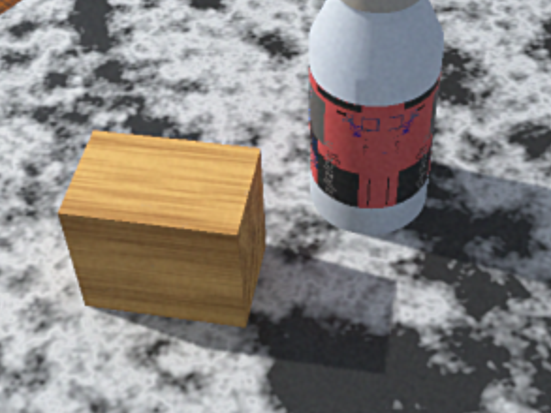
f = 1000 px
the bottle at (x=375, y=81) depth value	32.6 centimeters
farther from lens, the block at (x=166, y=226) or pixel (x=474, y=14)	Pixel (x=474, y=14)
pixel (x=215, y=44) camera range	46.3 centimeters
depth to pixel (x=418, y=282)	36.8 centimeters
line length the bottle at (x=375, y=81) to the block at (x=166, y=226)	8.2 centimeters
